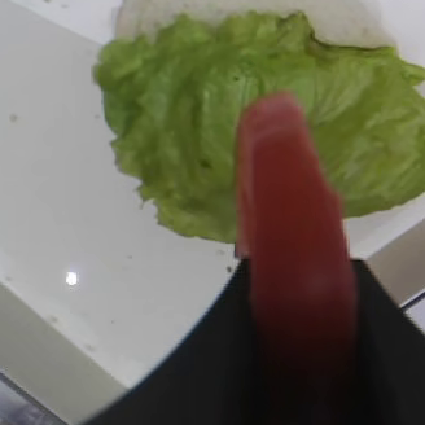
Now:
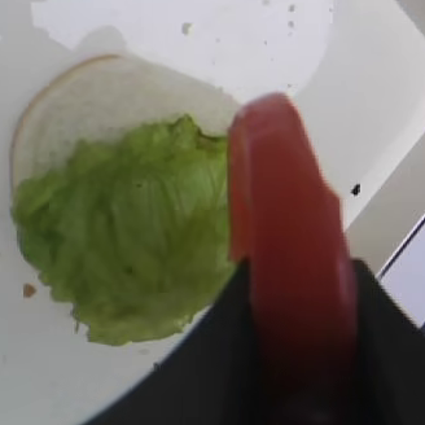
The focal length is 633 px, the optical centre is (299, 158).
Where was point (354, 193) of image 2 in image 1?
out of view
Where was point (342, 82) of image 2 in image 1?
out of view
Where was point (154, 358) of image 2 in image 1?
[227, 263]
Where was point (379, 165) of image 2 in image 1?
out of view
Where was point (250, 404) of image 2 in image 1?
on the gripper
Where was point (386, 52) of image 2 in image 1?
out of view
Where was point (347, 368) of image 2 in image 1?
on the gripper
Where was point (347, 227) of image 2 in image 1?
out of view
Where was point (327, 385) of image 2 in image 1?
on the gripper
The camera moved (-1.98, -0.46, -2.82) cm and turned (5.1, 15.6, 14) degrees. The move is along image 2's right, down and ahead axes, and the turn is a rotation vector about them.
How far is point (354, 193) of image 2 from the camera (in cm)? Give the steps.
In image 1: out of view, so can't triangulate
Depth ≈ 26.3 cm
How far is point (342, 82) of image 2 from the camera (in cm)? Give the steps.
In image 1: out of view, so can't triangulate
Depth ≈ 24.7 cm
